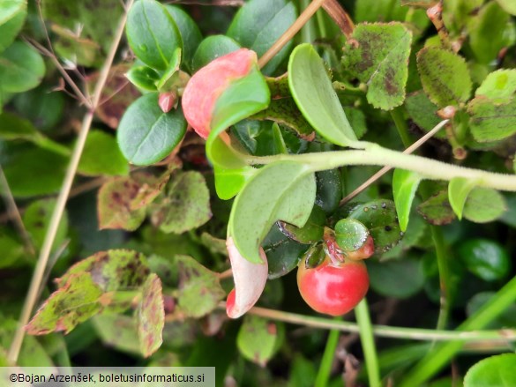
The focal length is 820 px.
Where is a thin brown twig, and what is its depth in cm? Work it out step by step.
Location: (389, 168)
Opposite edges: (339, 204), (448, 120)
Span in pixels = √((448 - 339)² + (204 - 120)²) = 138 px
Real span ≈ 1.8 cm
Distance = focal length × real span / span in pixels = 820 × 1.8 / 138 = 10.7 cm
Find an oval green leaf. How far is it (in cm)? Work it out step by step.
Location: (271, 204)
Opposite edges: (235, 244), (307, 167)
Span in pixels = √((307 - 235)² + (244 - 167)²) = 105 px
Real span ≈ 1.1 cm
Distance = focal length × real span / span in pixels = 820 × 1.1 / 105 = 8.6 cm
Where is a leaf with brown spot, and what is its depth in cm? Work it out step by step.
Location: (111, 270)
Opposite edges: (56, 279), (148, 268)
Span in pixels = √((148 - 56)² + (279 - 268)²) = 93 px
Real span ≈ 1.3 cm
Distance = focal length × real span / span in pixels = 820 × 1.3 / 93 = 11.5 cm
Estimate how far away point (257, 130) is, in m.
0.102
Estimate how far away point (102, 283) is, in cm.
11.7
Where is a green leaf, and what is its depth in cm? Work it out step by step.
Location: (317, 96)
Opposite edges: (295, 48), (342, 145)
Span in pixels = √((342 - 295)² + (145 - 48)²) = 108 px
Real span ≈ 1.2 cm
Distance = focal length × real span / span in pixels = 820 × 1.2 / 108 = 9.1 cm
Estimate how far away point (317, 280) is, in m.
0.099
